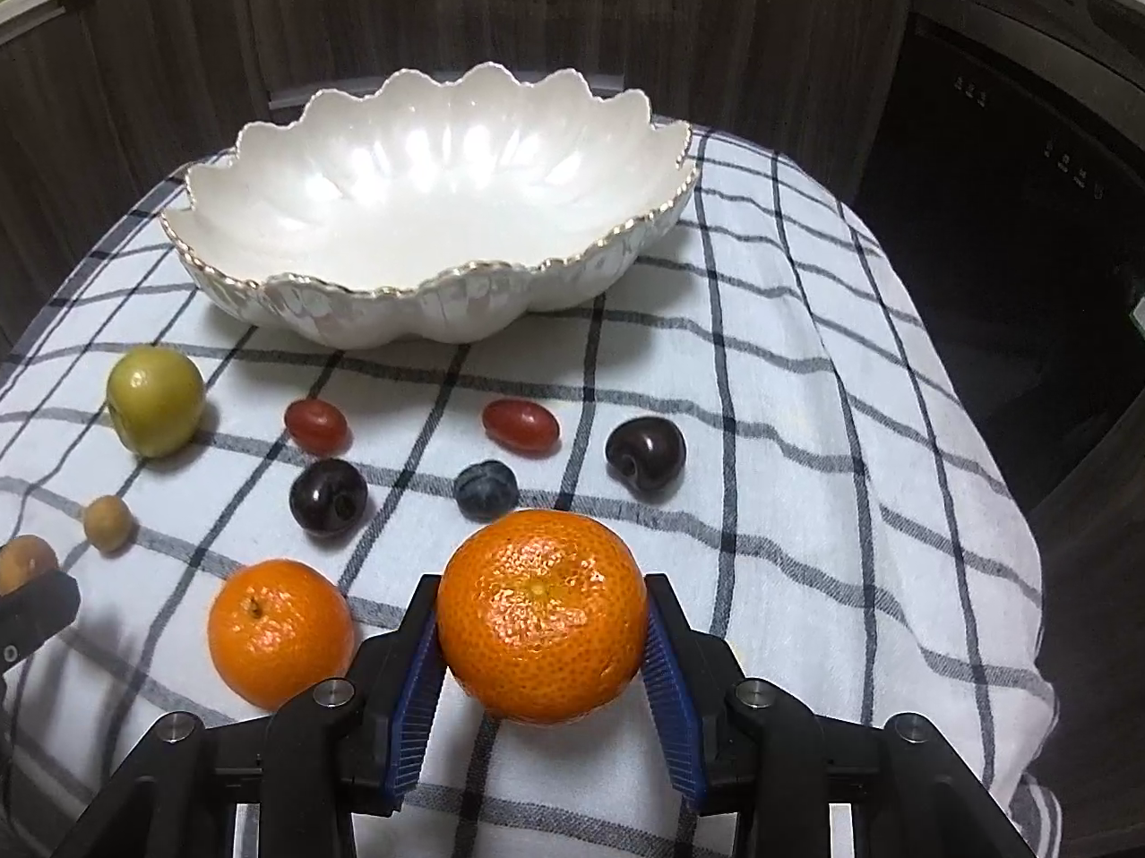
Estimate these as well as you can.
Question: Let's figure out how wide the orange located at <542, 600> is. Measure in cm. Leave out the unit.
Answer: 3.9

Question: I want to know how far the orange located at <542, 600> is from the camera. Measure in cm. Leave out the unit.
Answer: 9.4

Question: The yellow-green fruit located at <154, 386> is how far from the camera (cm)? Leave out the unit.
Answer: 18.1

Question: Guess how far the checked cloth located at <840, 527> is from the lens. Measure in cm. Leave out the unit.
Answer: 17.8

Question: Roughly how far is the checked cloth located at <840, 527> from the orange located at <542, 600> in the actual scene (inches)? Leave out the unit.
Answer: 5.4

